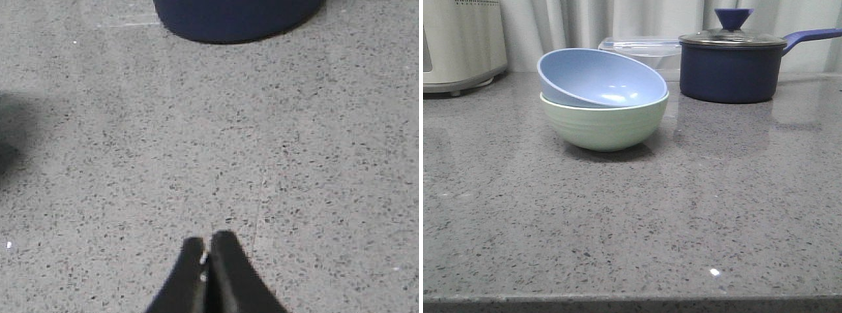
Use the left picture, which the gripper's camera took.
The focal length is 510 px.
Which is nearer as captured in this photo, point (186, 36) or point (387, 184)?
point (387, 184)

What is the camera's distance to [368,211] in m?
0.286

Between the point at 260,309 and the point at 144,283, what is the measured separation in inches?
7.99

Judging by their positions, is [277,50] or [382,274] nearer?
[382,274]

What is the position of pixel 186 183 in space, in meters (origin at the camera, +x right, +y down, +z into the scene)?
(-0.014, 0.017, 0.321)

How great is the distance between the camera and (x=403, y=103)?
34.3 cm

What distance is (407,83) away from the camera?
14.04 inches

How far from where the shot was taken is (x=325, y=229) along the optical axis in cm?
28.2

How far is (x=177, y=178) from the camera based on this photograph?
1.070ft

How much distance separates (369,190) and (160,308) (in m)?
0.234

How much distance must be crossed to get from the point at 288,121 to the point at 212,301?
26.7cm

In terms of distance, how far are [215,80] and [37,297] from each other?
0.201m

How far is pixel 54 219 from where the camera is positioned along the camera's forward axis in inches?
12.49

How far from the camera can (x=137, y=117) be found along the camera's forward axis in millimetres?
374

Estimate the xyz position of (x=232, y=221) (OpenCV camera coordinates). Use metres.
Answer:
(0.013, 0.037, 0.295)

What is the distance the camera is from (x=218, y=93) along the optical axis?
0.381m

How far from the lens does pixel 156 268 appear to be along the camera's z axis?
28.1 cm

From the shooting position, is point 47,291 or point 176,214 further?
point 176,214

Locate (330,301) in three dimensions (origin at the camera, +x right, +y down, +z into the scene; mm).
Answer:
(59, 70, 252)

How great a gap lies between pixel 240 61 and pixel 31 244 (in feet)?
0.685

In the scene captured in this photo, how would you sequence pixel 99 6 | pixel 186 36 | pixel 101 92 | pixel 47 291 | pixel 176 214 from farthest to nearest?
pixel 99 6 > pixel 186 36 > pixel 101 92 > pixel 176 214 > pixel 47 291

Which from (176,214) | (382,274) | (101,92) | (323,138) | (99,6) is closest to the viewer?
(382,274)

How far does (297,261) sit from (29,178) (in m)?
0.189
